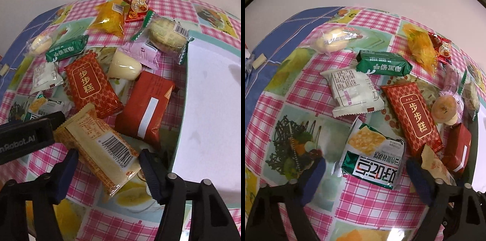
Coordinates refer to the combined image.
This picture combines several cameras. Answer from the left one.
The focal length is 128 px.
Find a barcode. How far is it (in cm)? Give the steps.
Position in the image: (117, 150)
Opposite edges: (107, 138), (129, 162)
Span in pixels = sqrt((129 - 107)**2 + (162 - 138)**2) = 33 px
Real span ~ 3.0 cm
Distance from the camera = focal length * real span / span in pixels = 128 * 3.0 / 33 = 11.6 cm
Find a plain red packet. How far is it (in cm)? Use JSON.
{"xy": [144, 108], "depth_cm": 12.7}
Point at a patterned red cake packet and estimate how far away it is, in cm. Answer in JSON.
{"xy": [91, 86], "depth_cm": 17.0}
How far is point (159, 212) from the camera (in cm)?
10.8
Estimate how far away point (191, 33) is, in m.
0.137
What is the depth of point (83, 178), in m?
0.146
